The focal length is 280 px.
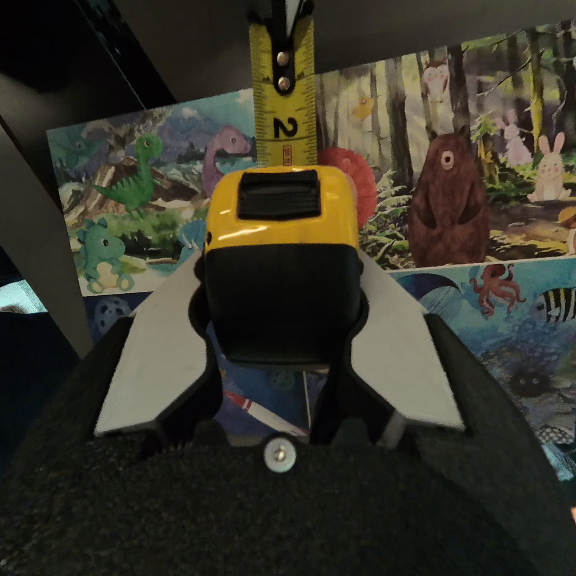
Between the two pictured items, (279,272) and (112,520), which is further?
(279,272)

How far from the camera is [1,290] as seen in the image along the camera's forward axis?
1.157m

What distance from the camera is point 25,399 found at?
0.929ft

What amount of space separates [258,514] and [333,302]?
53mm

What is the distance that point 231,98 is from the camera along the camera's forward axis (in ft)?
0.502

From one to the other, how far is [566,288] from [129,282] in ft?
0.840

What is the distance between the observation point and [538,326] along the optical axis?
15.6 cm

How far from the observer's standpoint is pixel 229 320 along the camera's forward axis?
3.39 inches

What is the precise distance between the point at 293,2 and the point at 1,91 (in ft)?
0.692

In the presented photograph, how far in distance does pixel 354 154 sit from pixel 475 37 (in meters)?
0.080

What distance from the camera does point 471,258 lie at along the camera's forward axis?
0.154 metres

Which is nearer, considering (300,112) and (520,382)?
(300,112)

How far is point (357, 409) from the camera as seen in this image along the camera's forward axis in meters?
0.073

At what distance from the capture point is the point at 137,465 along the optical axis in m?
0.051

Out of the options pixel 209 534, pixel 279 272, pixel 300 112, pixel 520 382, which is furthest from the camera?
pixel 520 382

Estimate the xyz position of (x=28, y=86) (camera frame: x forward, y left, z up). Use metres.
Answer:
(0.178, 0.174, 0.136)

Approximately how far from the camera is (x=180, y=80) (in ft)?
0.543

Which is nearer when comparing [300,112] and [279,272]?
[279,272]

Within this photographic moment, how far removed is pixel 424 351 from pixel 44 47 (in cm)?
27.6

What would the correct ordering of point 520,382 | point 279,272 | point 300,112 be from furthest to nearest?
point 520,382, point 300,112, point 279,272

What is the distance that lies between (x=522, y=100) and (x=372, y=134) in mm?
71

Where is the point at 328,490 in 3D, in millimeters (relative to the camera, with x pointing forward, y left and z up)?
(49, -7, -34)

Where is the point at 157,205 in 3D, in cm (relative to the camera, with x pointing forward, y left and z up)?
(17.2, 8.2, 5.3)
